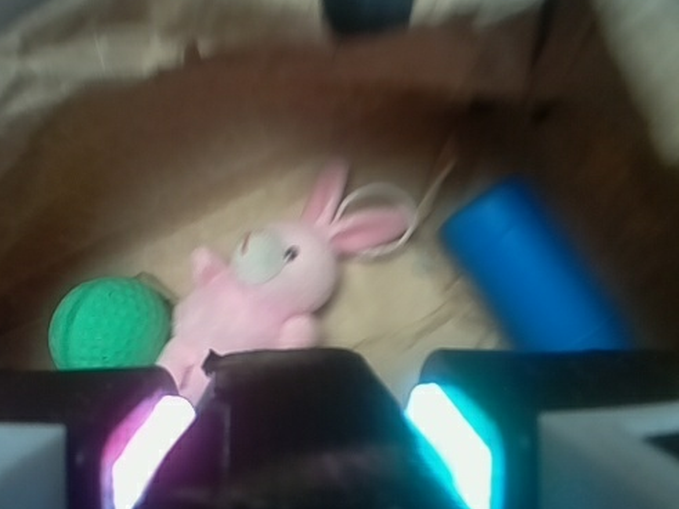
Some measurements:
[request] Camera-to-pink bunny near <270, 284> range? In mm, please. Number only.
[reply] 158
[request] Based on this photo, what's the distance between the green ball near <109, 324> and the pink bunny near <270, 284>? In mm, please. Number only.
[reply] 57
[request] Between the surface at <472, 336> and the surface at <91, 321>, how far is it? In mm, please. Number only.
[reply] 142
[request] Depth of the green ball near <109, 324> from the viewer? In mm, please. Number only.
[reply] 149
